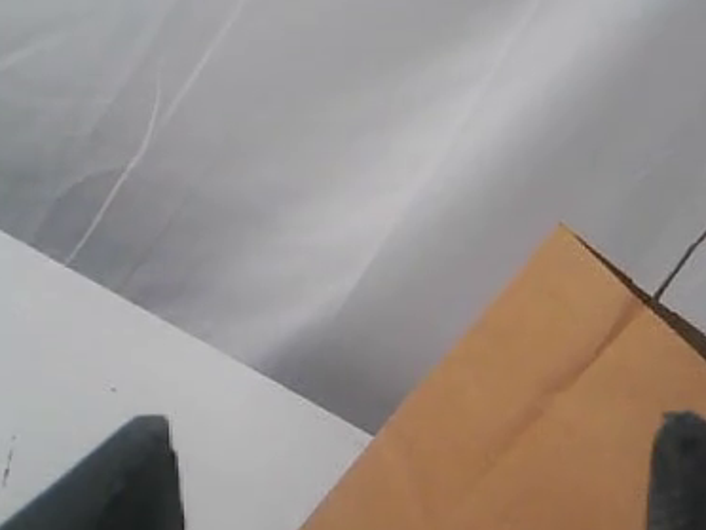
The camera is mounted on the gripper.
**Question:** Of pixel (663, 35) and the brown paper bag located at (558, 409), which is a longer way from the camera?
**Answer:** pixel (663, 35)

**Question:** From this vantage point, how far off is pixel (445, 21) (cm)? Leave out the unit.
**Answer:** 77.7

**Question:** how far away is pixel (445, 21) from the brown paper bag located at (558, 409)
[cm] Leave out the unit.
**Answer:** 48.8

**Question:** For this image, determine the depth of pixel (705, 4). [cm] Leave out the unit.
**Answer:** 80.0

**Question:** depth check: pixel (35, 325) beyond pixel (287, 321)? (Y/N)
**Answer:** N.

**Question:** distance from camera to pixel (145, 217) (cm)? Leave out the unit.
**Answer:** 81.6

**Question:** how far away is pixel (145, 217) from pixel (705, 4)
[cm] Leave out the unit.
**Answer:** 52.1

**Question:** What's the distance from my viewpoint to pixel (551, 56) (cm)? Leave out the unit.
**Answer:** 79.9

